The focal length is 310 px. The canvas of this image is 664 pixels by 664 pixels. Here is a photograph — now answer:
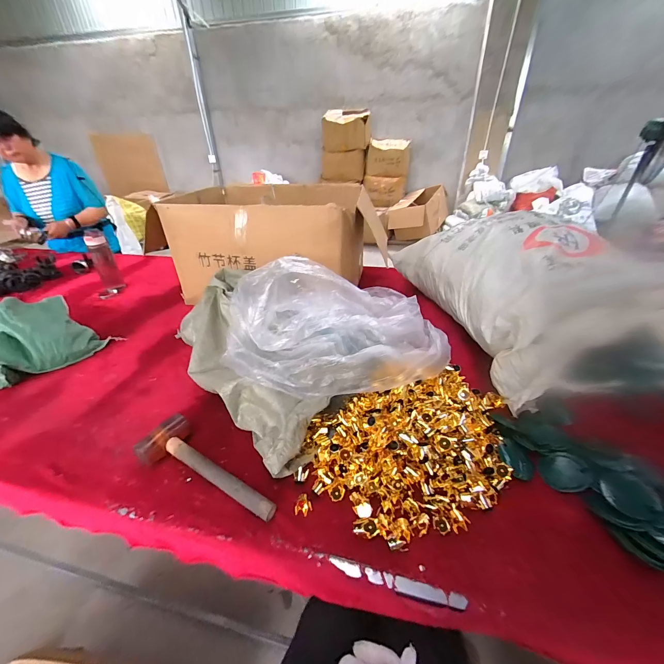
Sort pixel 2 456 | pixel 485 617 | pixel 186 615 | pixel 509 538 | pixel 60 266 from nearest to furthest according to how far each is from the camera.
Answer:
1. pixel 485 617
2. pixel 509 538
3. pixel 2 456
4. pixel 186 615
5. pixel 60 266

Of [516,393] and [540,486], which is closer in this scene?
[540,486]

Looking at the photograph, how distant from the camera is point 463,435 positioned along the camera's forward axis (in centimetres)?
59.6

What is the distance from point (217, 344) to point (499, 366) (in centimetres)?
71.8

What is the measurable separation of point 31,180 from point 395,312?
2.193 meters

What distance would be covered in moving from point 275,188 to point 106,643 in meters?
1.663

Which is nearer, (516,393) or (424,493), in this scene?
(424,493)

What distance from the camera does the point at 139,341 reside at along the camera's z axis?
1.004 m

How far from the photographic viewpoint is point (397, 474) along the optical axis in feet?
1.814

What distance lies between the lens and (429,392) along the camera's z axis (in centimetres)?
70.4

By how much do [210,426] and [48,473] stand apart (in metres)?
0.291

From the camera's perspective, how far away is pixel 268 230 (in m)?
1.004

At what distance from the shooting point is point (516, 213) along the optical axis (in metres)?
0.977

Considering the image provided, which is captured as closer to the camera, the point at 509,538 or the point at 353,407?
the point at 509,538

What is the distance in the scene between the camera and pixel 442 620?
41.9 cm

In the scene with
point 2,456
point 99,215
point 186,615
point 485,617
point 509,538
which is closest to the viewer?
point 485,617

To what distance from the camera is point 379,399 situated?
68.9cm

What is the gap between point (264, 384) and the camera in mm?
623

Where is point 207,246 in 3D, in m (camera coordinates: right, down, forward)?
(-0.425, -0.293, 1.054)

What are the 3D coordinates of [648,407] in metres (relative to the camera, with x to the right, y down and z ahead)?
(0.573, 0.137, 0.556)

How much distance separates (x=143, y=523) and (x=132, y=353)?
556 millimetres

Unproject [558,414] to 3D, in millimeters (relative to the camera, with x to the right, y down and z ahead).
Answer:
(567, 206, 769)

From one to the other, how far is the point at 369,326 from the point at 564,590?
54.2 cm
